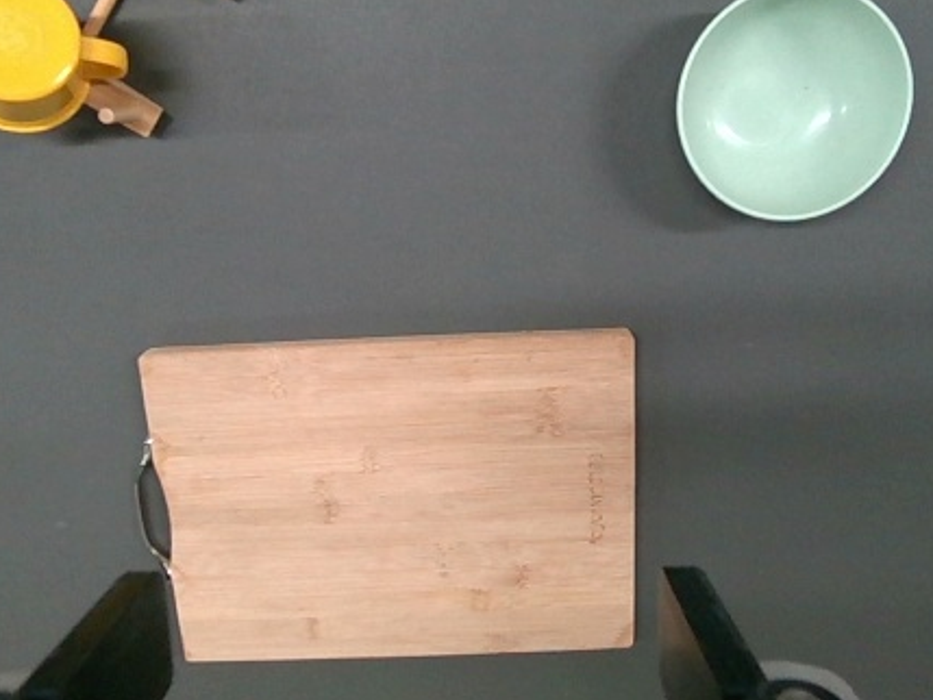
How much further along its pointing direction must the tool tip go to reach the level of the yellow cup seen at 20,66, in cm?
27.9 centimeters.
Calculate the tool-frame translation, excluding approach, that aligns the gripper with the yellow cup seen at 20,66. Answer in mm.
Left by 220 millimeters and up by 161 millimeters.
